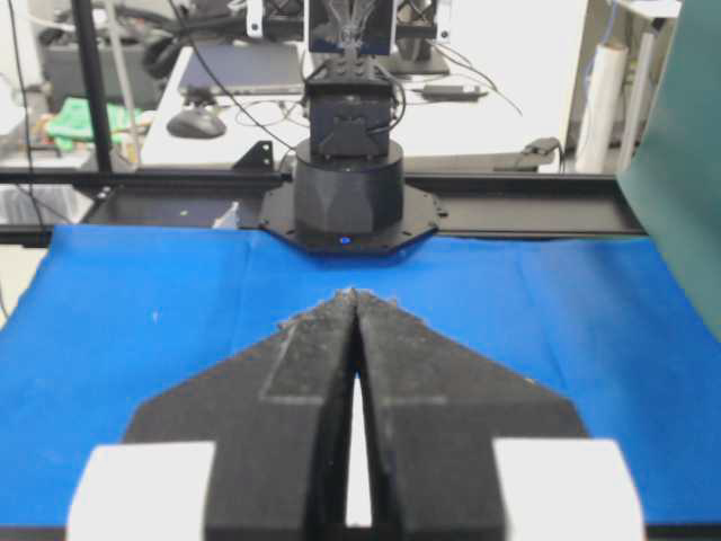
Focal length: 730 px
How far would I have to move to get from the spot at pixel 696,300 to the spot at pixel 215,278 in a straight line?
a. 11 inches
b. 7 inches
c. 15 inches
c. 15 inches
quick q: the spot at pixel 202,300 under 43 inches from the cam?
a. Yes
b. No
a. Yes
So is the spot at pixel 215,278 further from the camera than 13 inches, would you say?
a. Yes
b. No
a. Yes
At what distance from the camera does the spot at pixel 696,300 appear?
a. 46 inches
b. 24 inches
b. 24 inches
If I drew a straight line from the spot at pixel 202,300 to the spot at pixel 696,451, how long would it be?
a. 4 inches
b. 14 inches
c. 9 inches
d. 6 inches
b. 14 inches
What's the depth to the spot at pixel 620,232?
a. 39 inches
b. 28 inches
b. 28 inches
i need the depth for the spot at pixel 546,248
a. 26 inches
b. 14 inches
a. 26 inches
